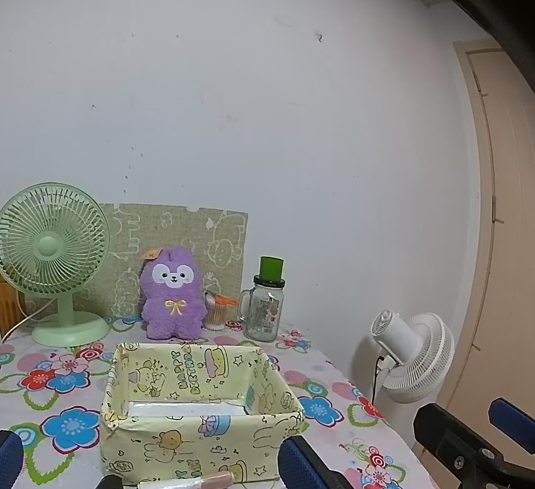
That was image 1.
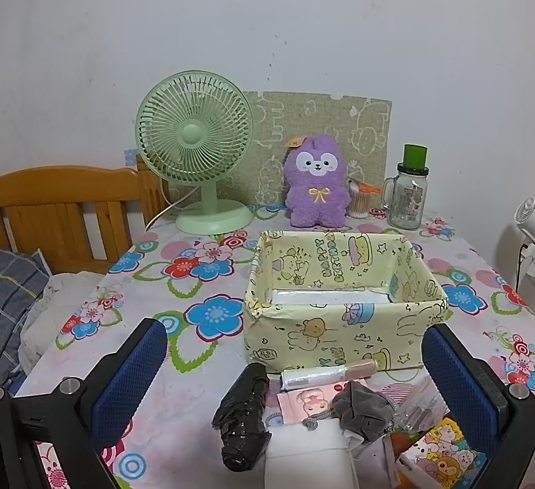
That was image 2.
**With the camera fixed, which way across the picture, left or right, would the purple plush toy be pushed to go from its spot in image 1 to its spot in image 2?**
Right

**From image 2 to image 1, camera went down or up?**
Up

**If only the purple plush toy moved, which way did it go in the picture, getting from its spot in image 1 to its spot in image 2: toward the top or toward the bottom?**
Toward the top

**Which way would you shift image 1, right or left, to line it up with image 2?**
Right

